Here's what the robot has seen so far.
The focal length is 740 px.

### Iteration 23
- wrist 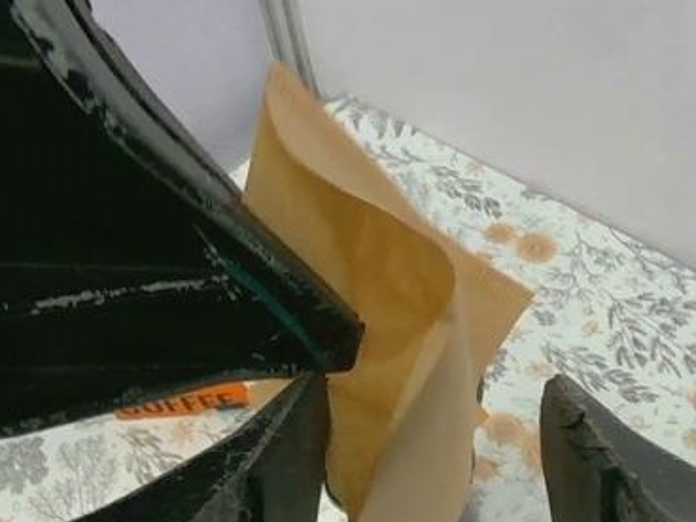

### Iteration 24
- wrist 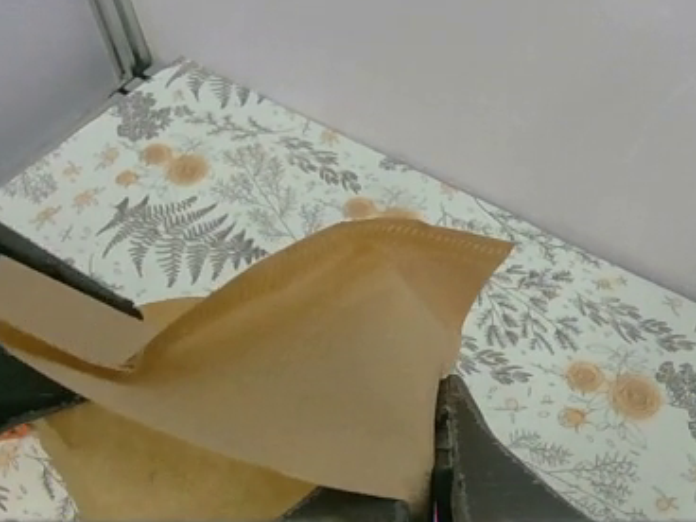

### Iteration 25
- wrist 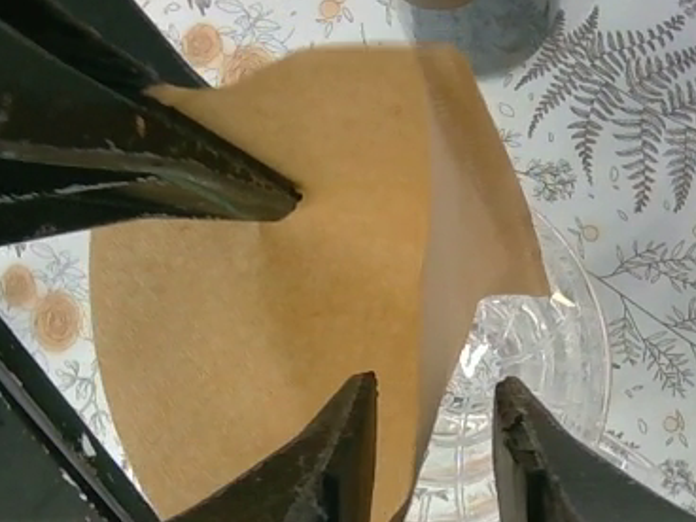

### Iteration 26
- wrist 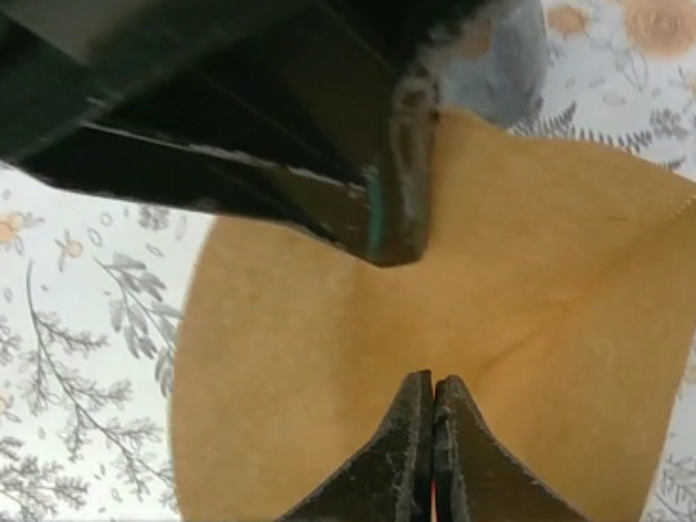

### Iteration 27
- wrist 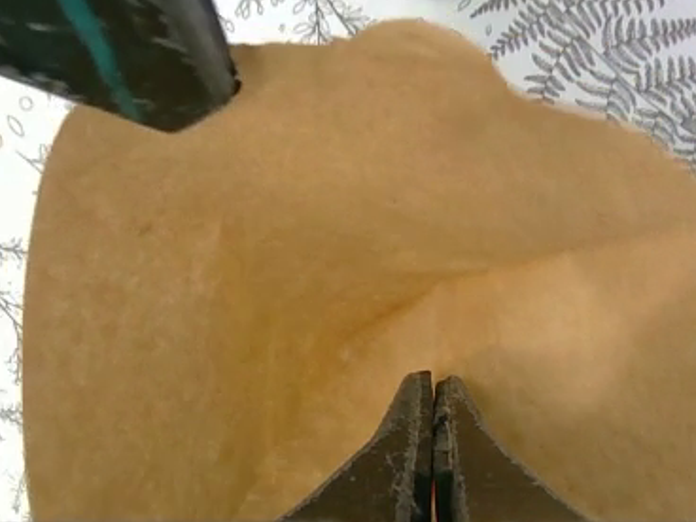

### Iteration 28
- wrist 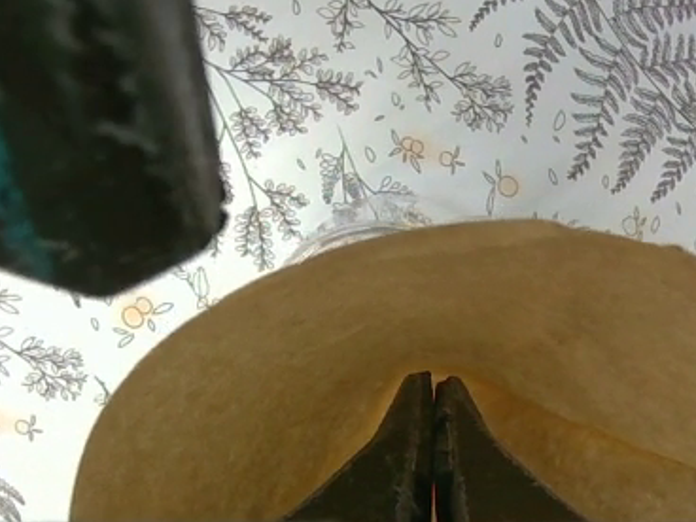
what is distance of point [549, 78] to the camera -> around 0.293m
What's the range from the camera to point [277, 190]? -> around 0.299m
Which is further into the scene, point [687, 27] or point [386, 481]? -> point [687, 27]
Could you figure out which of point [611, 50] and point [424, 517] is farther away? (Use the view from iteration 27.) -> point [611, 50]
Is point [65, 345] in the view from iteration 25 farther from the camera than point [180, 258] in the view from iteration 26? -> yep
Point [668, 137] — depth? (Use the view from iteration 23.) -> around 0.605m
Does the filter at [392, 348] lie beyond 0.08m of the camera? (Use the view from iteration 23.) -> yep
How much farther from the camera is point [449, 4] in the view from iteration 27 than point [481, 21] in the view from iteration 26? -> 0.267m
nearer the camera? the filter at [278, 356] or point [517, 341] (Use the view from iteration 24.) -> the filter at [278, 356]
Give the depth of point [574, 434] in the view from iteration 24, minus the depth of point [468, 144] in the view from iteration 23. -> -0.266m
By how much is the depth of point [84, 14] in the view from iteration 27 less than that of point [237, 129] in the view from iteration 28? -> 0.223m
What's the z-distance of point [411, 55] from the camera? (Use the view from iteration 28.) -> around 0.292m
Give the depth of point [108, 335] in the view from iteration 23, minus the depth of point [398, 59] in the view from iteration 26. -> 0.056m
